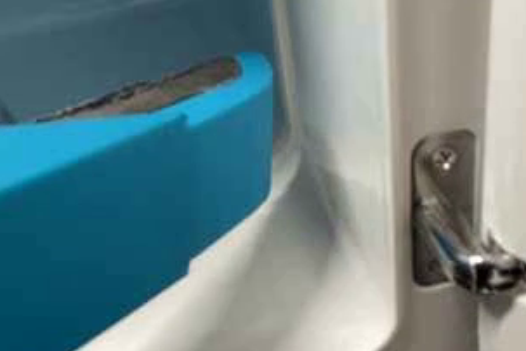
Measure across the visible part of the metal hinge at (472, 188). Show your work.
Physical span ≈ 2.7 cm
Edges: (472, 132), (472, 291)
Span in the image = 291 − 132 = 159 px
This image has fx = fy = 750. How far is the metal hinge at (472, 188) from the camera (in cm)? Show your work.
Depth = focal length × physical span ÷ span in the image = 750 × 2.7 ÷ 159 = 12.7 cm
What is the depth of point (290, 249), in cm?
18.8
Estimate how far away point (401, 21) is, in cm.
11.9
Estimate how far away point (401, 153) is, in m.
0.134
